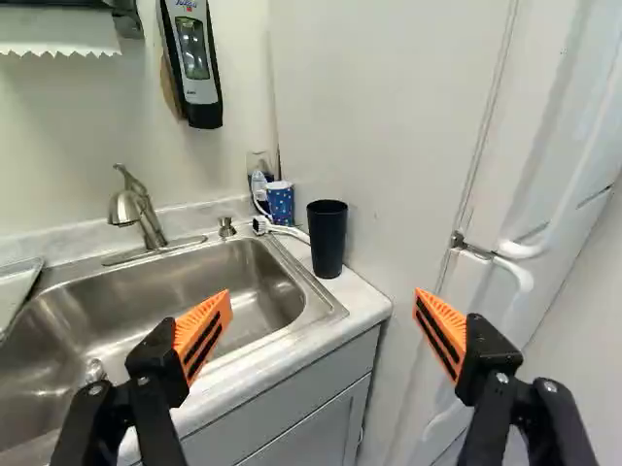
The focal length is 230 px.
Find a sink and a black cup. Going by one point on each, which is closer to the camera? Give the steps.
Sink: pixel (194, 273), depth ≈ 67.8 cm
Black cup: pixel (328, 238), depth ≈ 48.0 cm
Comparison: 48.0 < 67.8
Closer to the camera: black cup
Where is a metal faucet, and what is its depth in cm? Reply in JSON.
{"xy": [147, 221], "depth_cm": 58.0}
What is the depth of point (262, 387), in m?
0.35
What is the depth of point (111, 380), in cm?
53.2
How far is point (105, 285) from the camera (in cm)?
57.0
